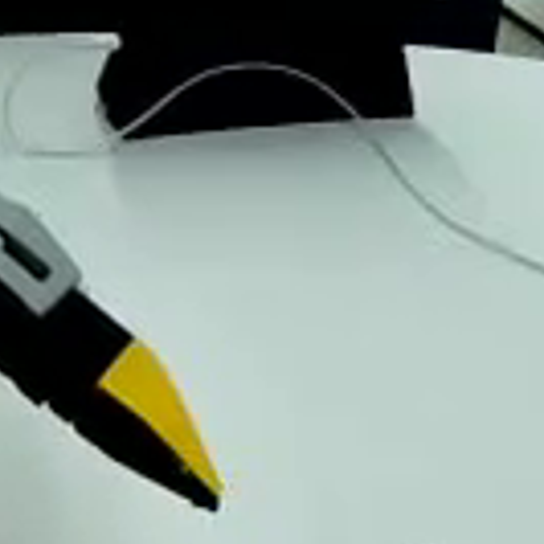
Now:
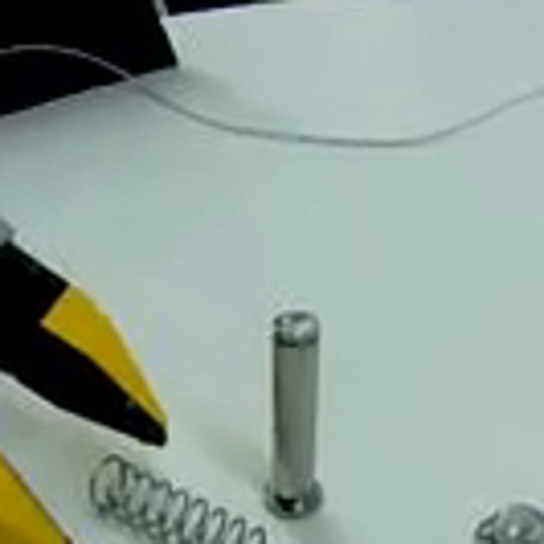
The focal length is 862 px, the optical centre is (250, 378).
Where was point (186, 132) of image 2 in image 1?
[398, 204]
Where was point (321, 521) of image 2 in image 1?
out of view
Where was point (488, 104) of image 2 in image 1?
out of view
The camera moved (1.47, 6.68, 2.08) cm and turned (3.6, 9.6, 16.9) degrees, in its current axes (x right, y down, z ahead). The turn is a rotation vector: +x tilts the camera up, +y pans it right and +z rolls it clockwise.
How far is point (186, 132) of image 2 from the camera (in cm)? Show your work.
Same point in image 1: (398, 204)
Lens distortion: too large to triangulate
Depth ≈ 49.1 cm
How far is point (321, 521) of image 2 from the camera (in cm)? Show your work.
Same point in image 1: out of view, so can't triangulate
Depth ≈ 23.2 cm
